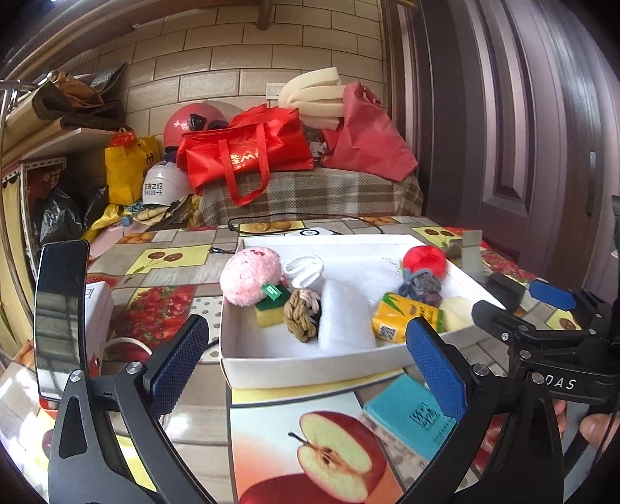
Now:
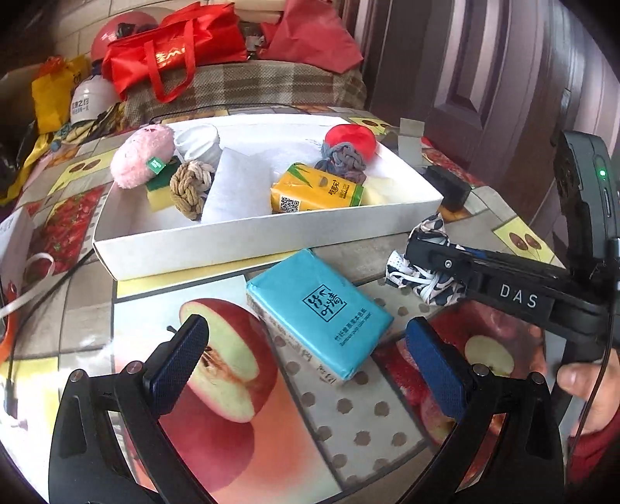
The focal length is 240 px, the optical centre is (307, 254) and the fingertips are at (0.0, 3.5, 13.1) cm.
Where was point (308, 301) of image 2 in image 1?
[413, 416]
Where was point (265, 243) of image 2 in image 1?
[372, 367]
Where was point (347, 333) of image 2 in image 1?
[441, 436]
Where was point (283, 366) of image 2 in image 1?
[390, 460]
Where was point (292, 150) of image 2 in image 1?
[378, 275]
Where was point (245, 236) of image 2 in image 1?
[359, 363]
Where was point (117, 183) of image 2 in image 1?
[228, 298]
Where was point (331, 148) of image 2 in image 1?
[413, 273]
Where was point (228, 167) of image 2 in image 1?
[336, 299]
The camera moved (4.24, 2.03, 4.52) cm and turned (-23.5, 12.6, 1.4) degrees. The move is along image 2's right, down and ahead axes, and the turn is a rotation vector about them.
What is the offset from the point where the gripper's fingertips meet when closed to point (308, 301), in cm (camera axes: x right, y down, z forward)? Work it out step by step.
Same point in image 1: (413, 416)
Lens distortion: too large to triangulate
Depth by eye ≈ 12.3 cm
Right of the camera = (x - centre x) · depth / focal length = (308 - 307) · 12.3 / 240 = 0.1 cm
Down from the camera = (y - centre y) · depth / focal length = (301 - 254) · 12.3 / 240 = 2.4 cm
Offset = (right, down, depth) - fingertips = (0.1, 2.4, 12.3) - (0.0, 3.5, 13.1) = (0.1, -1.1, -0.8) cm
Would the fingertips close on that exact spot? maybe
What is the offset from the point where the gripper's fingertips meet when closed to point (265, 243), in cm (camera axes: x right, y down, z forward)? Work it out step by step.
Same point in image 1: (372, 367)
Lens distortion: too large to triangulate
Depth by eye ≈ 16.6 cm
Right of the camera = (x - centre x) · depth / focal length = (265 - 307) · 16.6 / 240 = -2.9 cm
Down from the camera = (y - centre y) · depth / focal length = (243 - 254) · 16.6 / 240 = -0.8 cm
Offset = (right, down, depth) - fingertips = (-2.9, -0.8, 16.6) - (0.0, 3.5, 13.1) = (-2.9, -4.3, 3.5) cm
Would the fingertips close on that exact spot? no
